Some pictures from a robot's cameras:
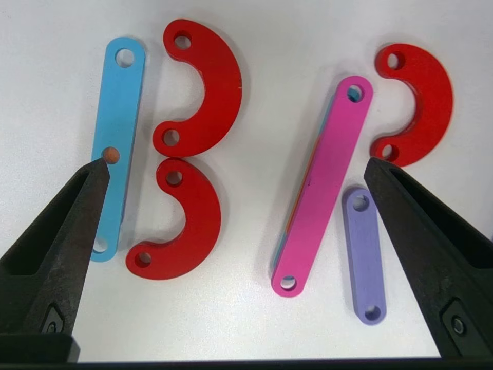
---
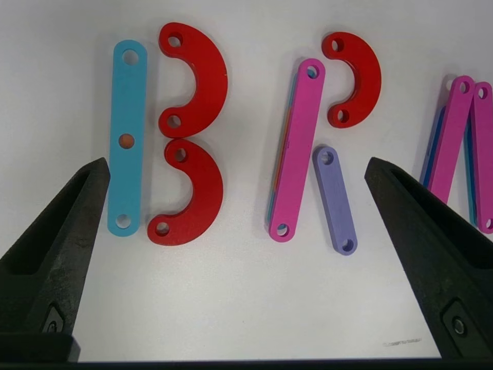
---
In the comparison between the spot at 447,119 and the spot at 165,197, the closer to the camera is the spot at 165,197.
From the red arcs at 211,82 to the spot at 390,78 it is 6in.
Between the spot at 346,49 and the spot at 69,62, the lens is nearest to the spot at 69,62.
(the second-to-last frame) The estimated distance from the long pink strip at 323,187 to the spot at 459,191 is 4in.
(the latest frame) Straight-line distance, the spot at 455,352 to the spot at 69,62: 9in.
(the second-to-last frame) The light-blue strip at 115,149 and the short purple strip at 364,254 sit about 6in from each other.
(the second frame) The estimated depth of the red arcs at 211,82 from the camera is 8in.
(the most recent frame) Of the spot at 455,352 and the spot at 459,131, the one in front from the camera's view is the spot at 455,352.
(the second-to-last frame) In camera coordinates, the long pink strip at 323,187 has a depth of 8in.
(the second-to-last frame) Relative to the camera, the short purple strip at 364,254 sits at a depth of 8in.
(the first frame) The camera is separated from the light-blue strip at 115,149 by 7in.
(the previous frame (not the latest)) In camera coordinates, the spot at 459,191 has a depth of 8in.
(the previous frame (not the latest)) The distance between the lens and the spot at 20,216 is 7in.
